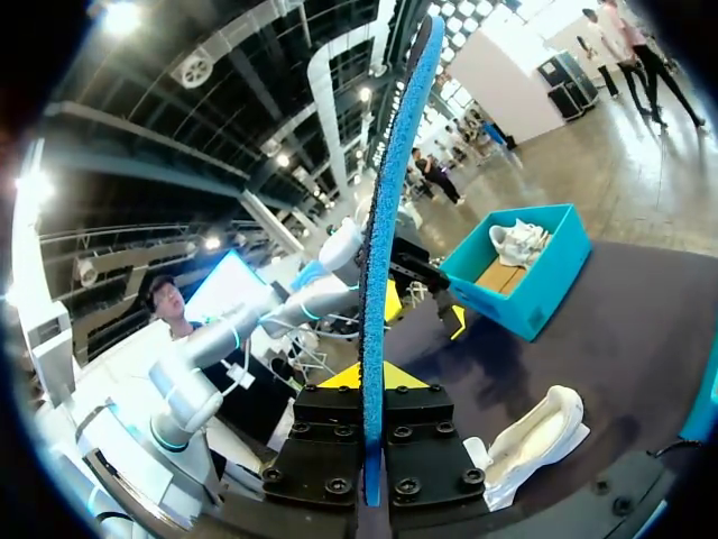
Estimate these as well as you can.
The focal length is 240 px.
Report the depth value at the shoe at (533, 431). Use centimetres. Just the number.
23.0

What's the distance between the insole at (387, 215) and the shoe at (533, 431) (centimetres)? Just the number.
37.3

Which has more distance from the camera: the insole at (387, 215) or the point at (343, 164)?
point at (343, 164)

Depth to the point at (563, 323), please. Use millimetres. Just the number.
370

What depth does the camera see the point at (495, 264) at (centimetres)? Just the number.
73.7

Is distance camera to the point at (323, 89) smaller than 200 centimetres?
No.

